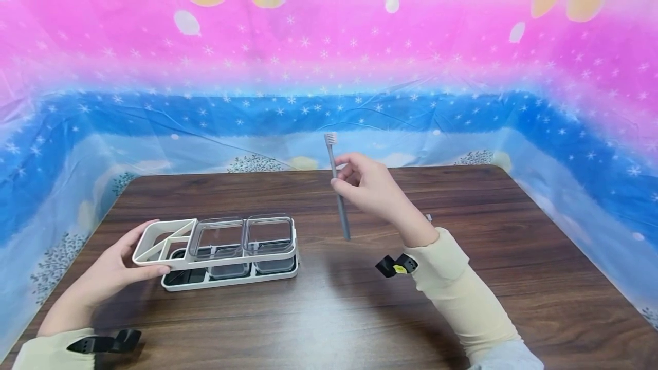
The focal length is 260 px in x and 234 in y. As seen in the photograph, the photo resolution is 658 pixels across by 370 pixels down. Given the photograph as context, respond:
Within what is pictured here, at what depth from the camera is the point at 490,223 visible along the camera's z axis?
58.6 centimetres

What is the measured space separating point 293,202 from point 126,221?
13.88 inches

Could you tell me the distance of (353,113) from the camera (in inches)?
23.81

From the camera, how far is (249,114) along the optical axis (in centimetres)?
56.3

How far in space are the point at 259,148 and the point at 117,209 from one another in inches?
13.45

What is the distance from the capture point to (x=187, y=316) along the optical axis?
1.332 ft

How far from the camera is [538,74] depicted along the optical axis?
61.4 cm

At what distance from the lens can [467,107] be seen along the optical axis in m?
0.618

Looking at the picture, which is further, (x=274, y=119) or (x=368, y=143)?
(x=368, y=143)

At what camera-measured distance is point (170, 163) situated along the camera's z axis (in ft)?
2.055

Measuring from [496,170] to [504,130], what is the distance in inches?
5.10

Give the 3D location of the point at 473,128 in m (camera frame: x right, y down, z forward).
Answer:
(0.362, -0.168, 0.665)

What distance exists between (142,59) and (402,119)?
1.803ft

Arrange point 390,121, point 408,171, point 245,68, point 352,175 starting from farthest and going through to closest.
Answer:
point 408,171 → point 390,121 → point 245,68 → point 352,175

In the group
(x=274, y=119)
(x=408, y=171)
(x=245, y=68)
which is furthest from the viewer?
(x=408, y=171)

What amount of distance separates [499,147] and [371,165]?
1.990ft

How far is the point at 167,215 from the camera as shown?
1.828 ft

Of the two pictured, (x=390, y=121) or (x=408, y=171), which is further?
(x=408, y=171)

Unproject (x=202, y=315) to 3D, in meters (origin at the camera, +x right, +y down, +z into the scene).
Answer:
(-0.207, 0.227, 0.408)

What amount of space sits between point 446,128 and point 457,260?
17.82 inches

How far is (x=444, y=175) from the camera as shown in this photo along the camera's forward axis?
0.717 m

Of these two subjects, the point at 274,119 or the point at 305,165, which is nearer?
the point at 274,119

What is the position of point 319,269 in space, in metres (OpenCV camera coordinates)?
(-0.026, 0.172, 0.482)
